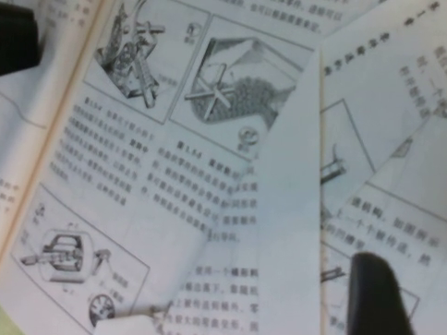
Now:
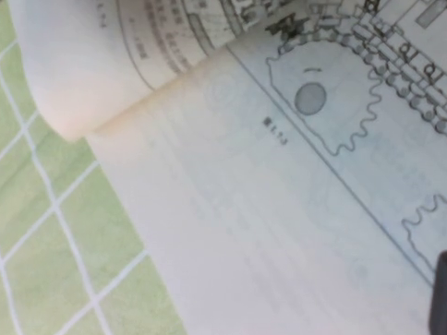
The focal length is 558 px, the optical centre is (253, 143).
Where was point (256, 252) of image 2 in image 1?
out of view
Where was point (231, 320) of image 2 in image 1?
out of view
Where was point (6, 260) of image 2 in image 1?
out of view
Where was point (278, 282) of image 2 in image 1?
out of view
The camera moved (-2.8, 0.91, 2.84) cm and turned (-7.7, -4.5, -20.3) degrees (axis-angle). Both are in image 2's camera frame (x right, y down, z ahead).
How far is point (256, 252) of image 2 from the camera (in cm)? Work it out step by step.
Match in image 1: out of view, so can't triangulate
Depth by eye ≈ 16.2 cm
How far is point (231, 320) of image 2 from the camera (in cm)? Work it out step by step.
Match in image 1: out of view, so can't triangulate
Depth by eye ≈ 16.1 cm
